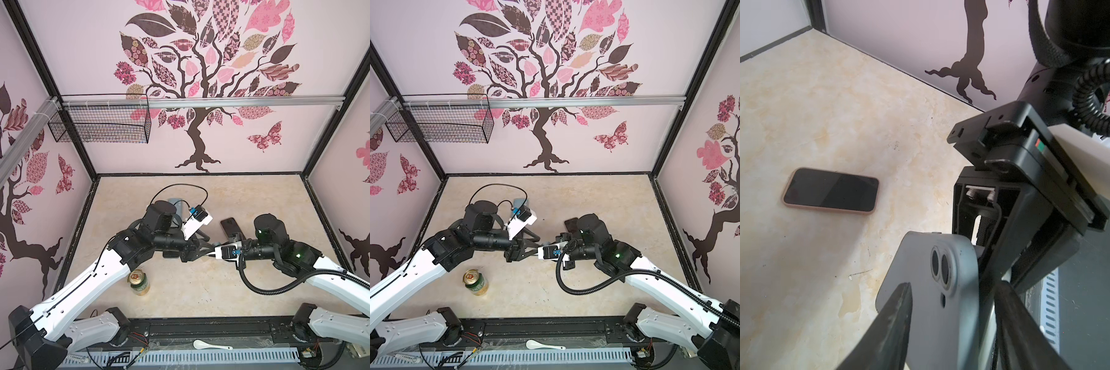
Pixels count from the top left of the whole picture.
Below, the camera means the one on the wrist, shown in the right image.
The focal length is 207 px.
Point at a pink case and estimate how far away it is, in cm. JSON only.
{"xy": [830, 190], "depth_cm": 37.9}
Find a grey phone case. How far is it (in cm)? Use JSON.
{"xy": [950, 323], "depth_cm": 9.6}
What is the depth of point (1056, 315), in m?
0.38
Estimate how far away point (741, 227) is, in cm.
31.8
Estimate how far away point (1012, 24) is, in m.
0.54
